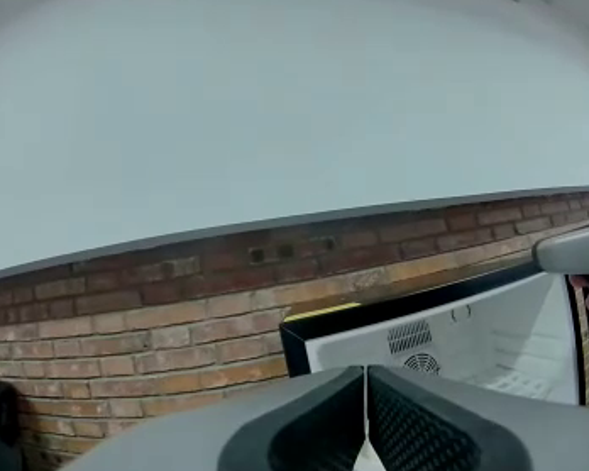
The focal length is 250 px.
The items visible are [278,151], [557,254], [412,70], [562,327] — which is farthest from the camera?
[412,70]

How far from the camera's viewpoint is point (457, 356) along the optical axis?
0.404m

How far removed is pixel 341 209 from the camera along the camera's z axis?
1.866 feet

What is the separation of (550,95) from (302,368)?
4.717ft

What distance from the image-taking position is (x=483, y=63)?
0.707m

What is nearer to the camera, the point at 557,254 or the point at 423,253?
the point at 557,254

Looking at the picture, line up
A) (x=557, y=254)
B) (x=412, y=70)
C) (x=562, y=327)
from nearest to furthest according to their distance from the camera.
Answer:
(x=557, y=254)
(x=562, y=327)
(x=412, y=70)

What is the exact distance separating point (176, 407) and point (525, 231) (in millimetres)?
1254

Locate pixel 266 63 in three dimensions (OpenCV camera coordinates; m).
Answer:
(-0.099, -0.479, 0.664)

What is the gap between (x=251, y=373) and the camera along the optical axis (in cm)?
61.0

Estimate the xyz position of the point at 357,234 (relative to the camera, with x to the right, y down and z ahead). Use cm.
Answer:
(17.3, -0.3, 69.0)

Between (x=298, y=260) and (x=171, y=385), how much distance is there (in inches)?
18.44

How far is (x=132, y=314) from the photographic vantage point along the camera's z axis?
0.647 meters

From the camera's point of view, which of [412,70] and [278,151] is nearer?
[278,151]

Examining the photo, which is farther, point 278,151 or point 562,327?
point 278,151

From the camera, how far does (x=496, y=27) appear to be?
784 millimetres

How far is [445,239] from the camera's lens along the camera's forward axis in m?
0.686

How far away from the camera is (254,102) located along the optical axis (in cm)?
63.3

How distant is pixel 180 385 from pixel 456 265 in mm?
847

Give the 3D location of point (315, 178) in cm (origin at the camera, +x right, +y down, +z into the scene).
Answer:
(4.6, -13.1, 58.4)

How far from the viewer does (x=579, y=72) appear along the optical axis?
30.97 inches

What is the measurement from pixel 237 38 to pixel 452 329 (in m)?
0.967

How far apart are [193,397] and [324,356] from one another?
55.1cm
